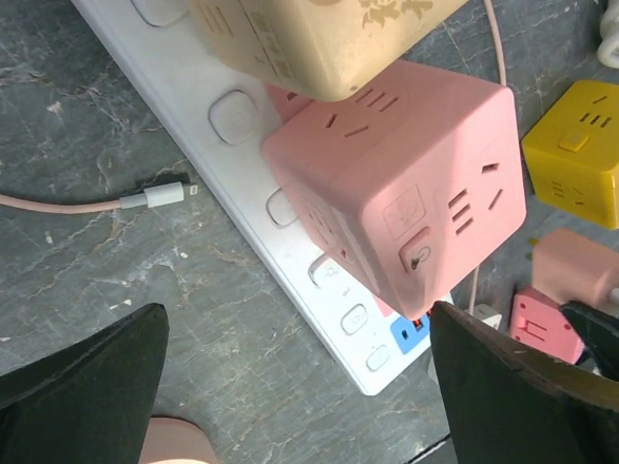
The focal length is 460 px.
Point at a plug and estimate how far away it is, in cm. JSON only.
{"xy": [598, 147], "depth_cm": 25.6}
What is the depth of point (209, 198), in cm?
19.4
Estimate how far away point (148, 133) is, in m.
0.169
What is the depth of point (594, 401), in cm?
7.1
